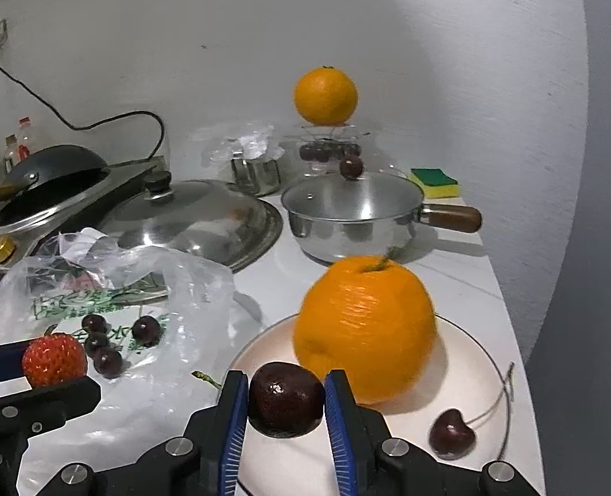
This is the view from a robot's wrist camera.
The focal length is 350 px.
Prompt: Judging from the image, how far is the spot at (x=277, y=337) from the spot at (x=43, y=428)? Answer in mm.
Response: roughly 182 mm

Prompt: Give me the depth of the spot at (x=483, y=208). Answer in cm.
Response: Somewhere near 63.5 cm.

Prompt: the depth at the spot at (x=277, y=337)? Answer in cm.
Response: Depth: 25.9 cm.

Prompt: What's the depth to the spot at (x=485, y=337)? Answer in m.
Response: 0.276 m, roughly.

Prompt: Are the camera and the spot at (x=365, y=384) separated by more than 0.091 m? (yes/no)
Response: yes

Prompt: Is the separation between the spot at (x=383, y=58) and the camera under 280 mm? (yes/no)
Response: no

